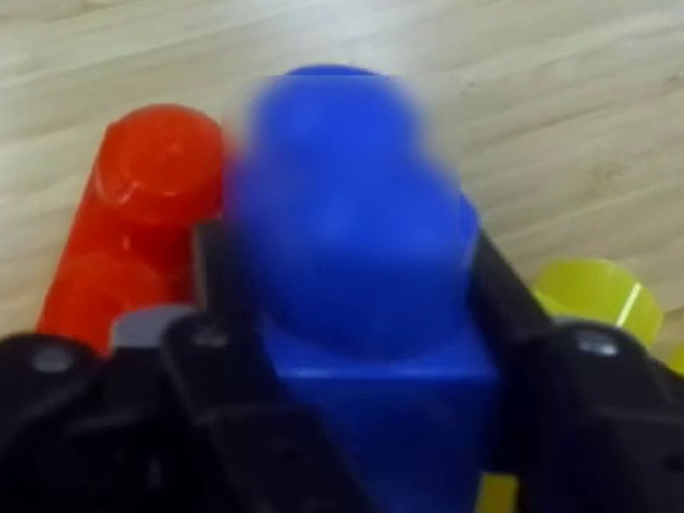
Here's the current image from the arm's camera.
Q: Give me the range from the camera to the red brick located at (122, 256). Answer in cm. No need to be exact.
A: 18
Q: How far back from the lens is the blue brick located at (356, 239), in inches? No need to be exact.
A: 6
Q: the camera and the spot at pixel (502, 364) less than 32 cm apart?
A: Yes
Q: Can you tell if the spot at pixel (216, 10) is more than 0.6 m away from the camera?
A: No
